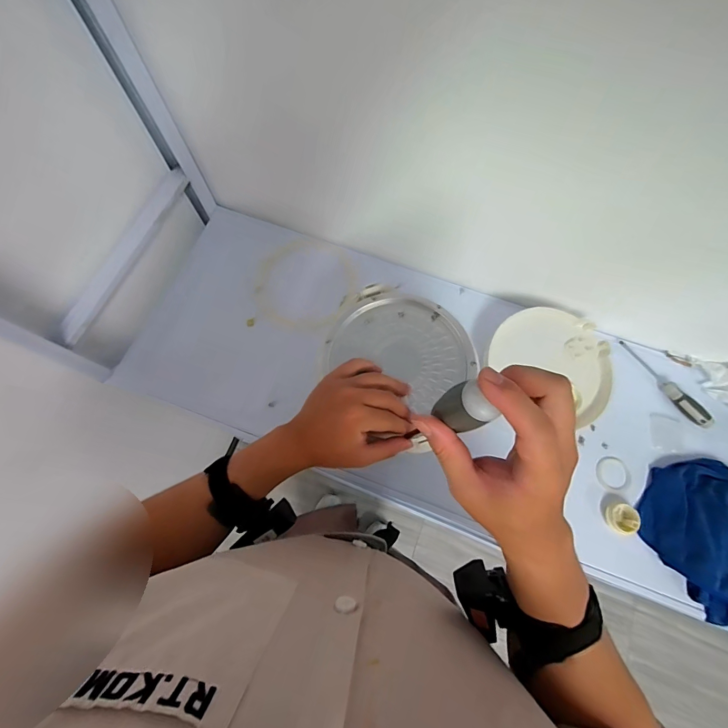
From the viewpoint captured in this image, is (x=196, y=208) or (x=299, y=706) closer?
(x=299, y=706)

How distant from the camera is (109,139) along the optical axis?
0.562 metres

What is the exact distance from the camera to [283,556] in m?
0.335

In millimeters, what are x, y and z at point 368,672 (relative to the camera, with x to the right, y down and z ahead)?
(3, 185, 225)

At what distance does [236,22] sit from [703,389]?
0.951 metres

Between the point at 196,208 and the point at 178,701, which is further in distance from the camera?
the point at 196,208

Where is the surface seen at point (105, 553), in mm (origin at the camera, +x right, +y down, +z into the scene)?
(-210, 154, 309)

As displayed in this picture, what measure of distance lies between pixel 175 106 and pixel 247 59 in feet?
0.430

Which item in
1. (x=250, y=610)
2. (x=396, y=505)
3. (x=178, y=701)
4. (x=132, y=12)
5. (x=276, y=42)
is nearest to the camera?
(x=178, y=701)

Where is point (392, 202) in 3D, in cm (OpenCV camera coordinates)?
(6.1, -33.0, 75.5)

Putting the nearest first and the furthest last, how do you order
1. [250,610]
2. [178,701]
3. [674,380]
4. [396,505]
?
[178,701]
[250,610]
[674,380]
[396,505]

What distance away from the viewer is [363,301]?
0.481m

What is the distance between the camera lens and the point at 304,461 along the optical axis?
1.285ft

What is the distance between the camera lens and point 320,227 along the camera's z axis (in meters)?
0.770

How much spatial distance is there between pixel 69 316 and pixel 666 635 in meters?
2.148

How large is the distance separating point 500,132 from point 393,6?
10.79 inches

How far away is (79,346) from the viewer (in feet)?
2.100

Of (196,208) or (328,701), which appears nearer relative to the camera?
(328,701)

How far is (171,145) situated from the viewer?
62.6 centimetres

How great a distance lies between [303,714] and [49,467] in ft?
1.446

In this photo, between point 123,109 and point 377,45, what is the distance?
1.346 feet

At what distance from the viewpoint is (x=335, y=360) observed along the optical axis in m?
0.453

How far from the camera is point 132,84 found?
20.99 inches
